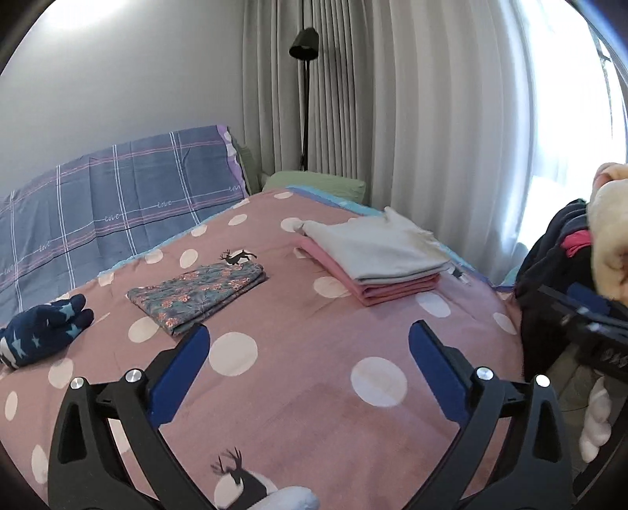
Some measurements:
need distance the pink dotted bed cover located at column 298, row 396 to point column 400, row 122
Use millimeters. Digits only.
1011

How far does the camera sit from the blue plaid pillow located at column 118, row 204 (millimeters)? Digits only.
742

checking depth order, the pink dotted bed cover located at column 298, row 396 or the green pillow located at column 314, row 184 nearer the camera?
pink dotted bed cover

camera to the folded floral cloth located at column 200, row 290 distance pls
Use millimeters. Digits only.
385

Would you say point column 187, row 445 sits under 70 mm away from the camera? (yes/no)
No.

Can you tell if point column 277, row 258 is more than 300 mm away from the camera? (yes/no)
Yes.

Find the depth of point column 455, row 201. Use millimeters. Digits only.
855

